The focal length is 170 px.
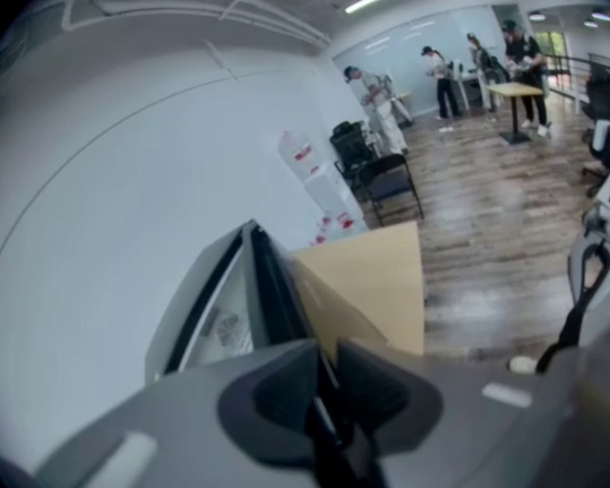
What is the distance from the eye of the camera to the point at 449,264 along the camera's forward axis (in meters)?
1.053

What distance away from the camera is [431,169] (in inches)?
71.27

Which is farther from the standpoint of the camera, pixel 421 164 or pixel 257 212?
pixel 421 164

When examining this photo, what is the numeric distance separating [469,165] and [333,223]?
6.118ft

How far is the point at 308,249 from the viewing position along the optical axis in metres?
1.053

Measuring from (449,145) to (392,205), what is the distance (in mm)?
1498

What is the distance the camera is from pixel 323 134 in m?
2.321

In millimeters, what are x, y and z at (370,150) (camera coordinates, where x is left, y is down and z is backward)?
(-941, -1416, -2263)

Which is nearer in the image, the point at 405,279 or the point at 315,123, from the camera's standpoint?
the point at 405,279

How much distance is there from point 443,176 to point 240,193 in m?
2.213

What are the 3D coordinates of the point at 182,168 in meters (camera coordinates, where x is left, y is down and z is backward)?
(0.771, -0.480, -0.930)

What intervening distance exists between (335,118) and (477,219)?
288.1cm

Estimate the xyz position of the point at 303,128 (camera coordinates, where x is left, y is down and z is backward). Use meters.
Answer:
(0.041, -1.481, -1.985)

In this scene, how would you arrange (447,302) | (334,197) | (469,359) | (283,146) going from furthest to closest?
(334,197), (283,146), (447,302), (469,359)

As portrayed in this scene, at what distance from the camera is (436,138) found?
2.151m

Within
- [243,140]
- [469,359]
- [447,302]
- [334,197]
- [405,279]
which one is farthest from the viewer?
[334,197]

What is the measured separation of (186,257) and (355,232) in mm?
1234

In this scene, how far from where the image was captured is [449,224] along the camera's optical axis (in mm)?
1240

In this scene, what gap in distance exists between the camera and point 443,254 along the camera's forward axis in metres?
1.136

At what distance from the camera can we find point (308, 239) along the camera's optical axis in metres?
1.661

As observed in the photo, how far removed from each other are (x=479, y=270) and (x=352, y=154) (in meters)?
2.235

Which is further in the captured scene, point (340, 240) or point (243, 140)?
point (243, 140)

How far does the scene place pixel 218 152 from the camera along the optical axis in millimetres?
1135
